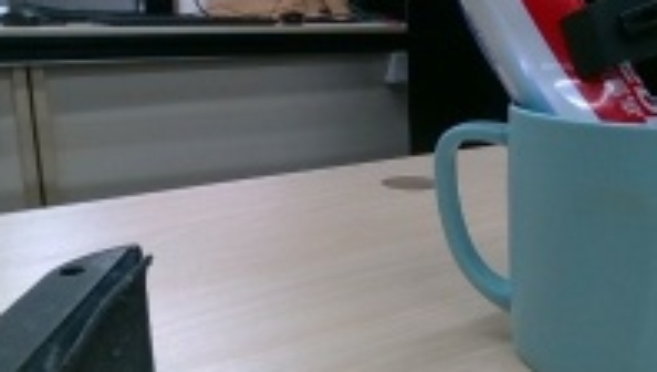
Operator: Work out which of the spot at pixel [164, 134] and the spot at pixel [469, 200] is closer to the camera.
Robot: the spot at pixel [469, 200]
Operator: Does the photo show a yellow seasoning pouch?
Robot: no
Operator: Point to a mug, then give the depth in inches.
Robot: [618, 247], 10 inches
